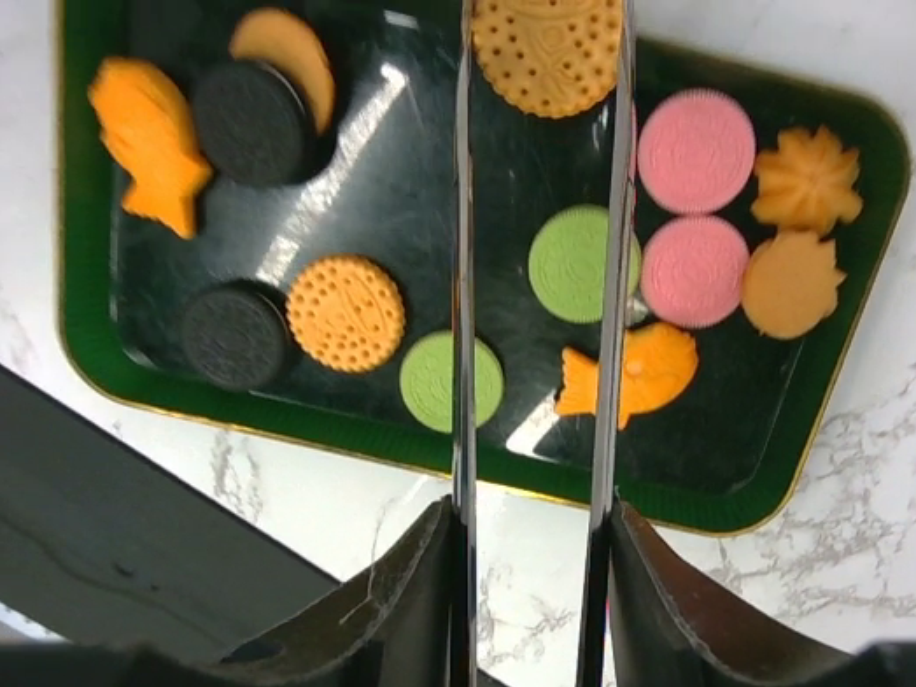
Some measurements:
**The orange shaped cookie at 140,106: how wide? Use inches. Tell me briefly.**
Close to 1.3 inches.

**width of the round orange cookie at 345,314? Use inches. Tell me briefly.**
Looks like 1.9 inches.

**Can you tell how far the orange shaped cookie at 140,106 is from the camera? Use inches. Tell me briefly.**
Estimated at 9.9 inches.

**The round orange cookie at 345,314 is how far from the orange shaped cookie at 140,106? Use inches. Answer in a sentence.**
It's about 4.1 inches.

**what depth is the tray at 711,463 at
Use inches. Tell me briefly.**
Around 12.2 inches.

